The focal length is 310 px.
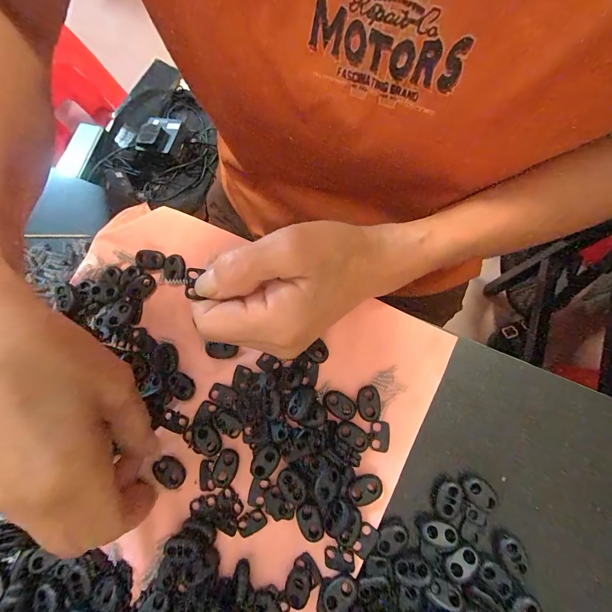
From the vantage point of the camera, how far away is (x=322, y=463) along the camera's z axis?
0.610ft

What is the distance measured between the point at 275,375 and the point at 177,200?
49.1cm

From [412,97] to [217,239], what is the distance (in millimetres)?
153

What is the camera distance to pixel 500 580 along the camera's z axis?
0.561 feet

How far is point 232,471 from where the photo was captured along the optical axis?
194mm

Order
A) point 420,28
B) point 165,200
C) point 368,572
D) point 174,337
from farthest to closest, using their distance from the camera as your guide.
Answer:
point 165,200 → point 174,337 → point 368,572 → point 420,28

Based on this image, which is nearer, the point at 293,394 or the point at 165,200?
the point at 293,394

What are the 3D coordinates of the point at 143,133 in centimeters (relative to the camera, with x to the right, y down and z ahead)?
(-29.0, -30.8, 54.5)

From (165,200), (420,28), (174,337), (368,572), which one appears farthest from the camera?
(165,200)

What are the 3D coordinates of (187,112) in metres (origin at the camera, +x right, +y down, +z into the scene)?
(-0.237, -0.385, 0.608)

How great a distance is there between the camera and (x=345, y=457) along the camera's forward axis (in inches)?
7.37

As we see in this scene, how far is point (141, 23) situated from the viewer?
57.2 centimetres

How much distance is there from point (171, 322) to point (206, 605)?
6.70 inches

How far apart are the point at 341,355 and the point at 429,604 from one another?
14.3cm

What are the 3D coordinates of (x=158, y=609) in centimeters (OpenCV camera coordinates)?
(-8.4, 17.2, 17.3)

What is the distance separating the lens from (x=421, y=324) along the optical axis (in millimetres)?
204

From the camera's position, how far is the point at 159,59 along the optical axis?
0.628 metres

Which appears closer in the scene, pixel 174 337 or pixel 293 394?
pixel 293 394

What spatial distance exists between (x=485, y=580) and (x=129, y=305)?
0.912 ft

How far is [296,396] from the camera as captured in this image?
196 millimetres

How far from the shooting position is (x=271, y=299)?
0.147 meters

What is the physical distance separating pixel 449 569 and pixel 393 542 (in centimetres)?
3.2

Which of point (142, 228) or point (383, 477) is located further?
point (142, 228)
